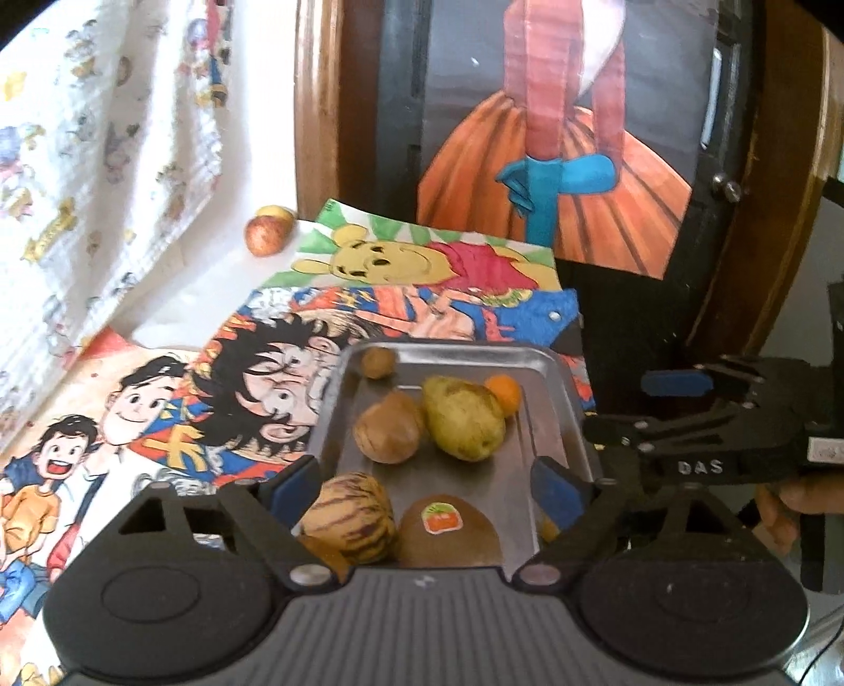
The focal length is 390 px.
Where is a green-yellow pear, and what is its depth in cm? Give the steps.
Pixel: (462, 422)
Edge pixels: (457, 378), (474, 462)
Apparent size = √((474 − 457)² + (462 − 378)²) = 86 px
True size ≈ 5.7 cm
Depth = focal length × true size ÷ apparent size = 390 × 5.7 ÷ 86 = 25.8 cm
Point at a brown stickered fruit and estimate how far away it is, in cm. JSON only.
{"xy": [449, 533], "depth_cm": 17.7}
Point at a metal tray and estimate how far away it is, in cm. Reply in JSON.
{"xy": [567, 417], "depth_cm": 29.3}
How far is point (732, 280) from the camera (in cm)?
66.4
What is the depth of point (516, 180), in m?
0.723
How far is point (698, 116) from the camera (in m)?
0.543
